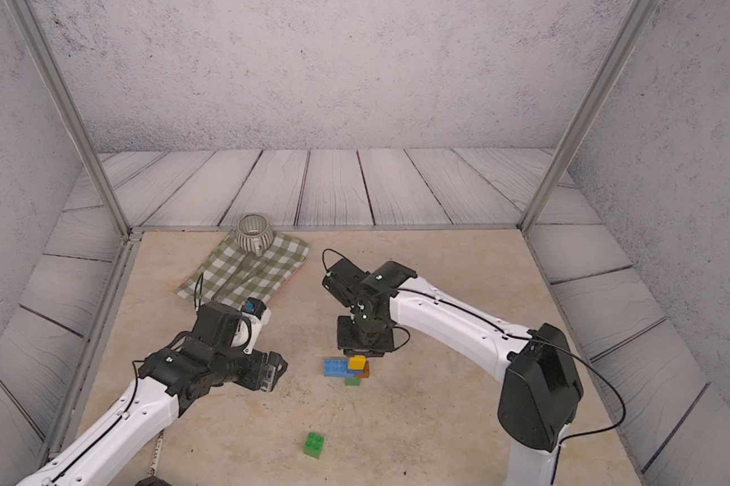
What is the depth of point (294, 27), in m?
0.863
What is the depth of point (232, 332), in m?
0.641
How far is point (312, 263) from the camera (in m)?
1.150
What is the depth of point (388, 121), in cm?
102.7
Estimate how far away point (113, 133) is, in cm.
103.5
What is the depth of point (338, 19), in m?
0.852
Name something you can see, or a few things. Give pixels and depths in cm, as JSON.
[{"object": "green lego brick", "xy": [313, 444], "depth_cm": 81.2}]
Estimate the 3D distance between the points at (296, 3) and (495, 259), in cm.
81.7
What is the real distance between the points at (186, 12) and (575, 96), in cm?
87.0
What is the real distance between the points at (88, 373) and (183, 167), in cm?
55.3
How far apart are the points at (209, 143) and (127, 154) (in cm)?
21.6
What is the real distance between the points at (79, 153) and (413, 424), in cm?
99.2
